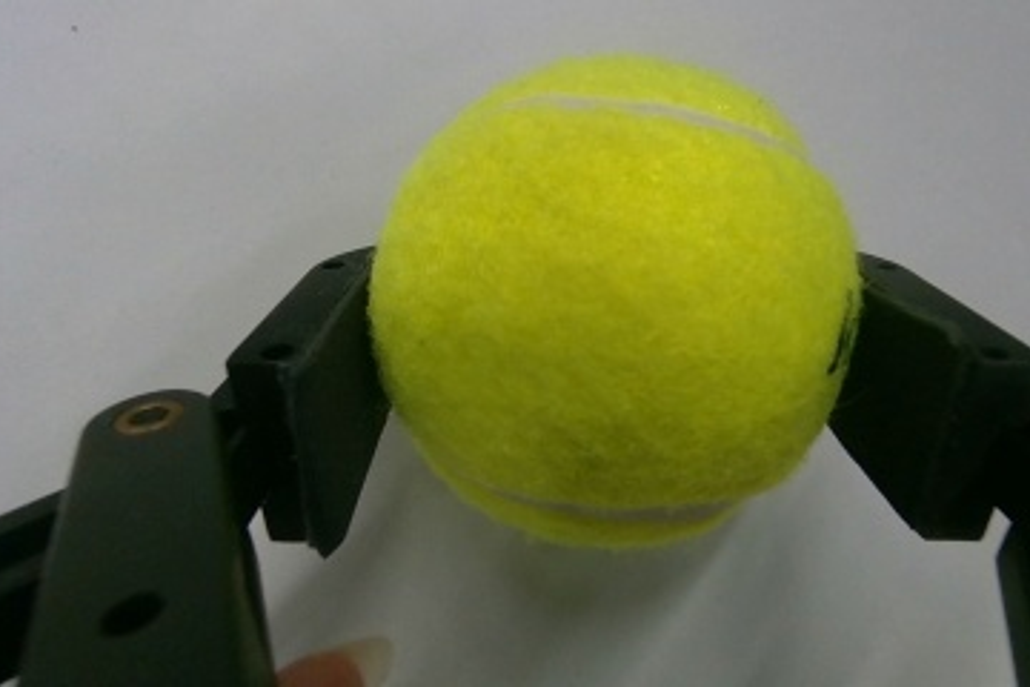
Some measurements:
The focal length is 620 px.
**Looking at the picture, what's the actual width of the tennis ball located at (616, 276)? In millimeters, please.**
Approximately 65 millimeters.

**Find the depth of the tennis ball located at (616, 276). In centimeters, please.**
The camera is 6.9 centimeters from the tennis ball located at (616, 276).

